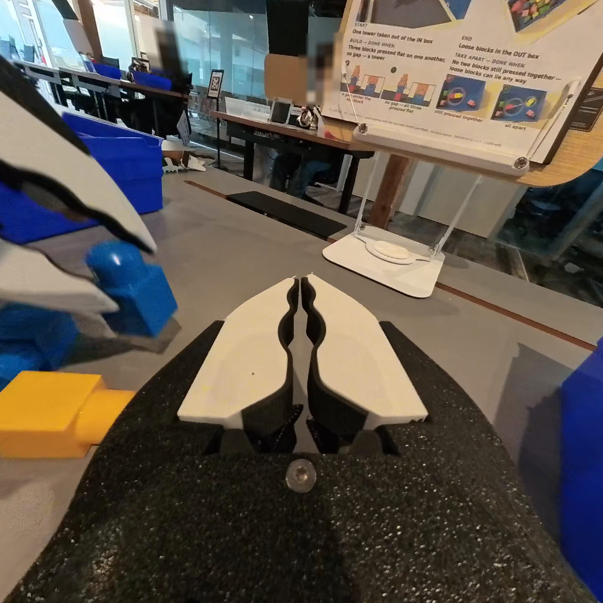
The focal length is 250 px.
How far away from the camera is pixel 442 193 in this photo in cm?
324.7

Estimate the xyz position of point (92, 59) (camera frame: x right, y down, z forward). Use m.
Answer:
(-2.173, -2.516, 2.627)

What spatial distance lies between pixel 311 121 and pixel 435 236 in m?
1.855

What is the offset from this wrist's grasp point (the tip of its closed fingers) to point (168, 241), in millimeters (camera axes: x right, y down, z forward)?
(-178, -69, 198)

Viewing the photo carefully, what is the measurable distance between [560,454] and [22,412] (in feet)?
1.100

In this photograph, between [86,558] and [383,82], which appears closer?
[86,558]

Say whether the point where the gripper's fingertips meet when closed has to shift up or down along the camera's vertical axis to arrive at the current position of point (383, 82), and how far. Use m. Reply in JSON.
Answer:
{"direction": "up", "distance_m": 0.273}

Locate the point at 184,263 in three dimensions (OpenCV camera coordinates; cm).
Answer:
(-14.1, -4.6, 30.5)

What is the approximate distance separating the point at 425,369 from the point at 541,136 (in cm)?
38.3

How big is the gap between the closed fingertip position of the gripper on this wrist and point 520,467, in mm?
199

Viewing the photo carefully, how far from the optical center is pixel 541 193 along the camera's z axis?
2.868 metres

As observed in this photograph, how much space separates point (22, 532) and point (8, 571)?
1.2 centimetres

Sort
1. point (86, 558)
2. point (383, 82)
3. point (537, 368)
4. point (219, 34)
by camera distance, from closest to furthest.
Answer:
point (86, 558), point (537, 368), point (383, 82), point (219, 34)

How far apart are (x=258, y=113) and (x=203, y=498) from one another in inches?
97.85

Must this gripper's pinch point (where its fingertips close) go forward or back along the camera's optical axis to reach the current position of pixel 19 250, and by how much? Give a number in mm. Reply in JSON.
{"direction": "back", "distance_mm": 30}

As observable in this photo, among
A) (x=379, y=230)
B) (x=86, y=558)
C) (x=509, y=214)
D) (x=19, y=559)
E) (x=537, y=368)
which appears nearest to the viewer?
(x=86, y=558)

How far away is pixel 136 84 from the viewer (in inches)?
96.24

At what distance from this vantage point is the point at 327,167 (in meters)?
2.222

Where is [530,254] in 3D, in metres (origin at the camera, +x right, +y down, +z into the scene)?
(2.639, -0.536, 2.910)

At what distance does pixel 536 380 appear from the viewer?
24.7 centimetres

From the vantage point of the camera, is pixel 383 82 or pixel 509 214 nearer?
pixel 383 82

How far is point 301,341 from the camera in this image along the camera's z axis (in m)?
0.235

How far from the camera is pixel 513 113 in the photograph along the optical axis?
294 mm

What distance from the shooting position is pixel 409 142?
320mm

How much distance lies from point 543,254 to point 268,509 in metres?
4.070

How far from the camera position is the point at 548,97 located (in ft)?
0.925

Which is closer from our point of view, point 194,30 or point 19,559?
point 19,559
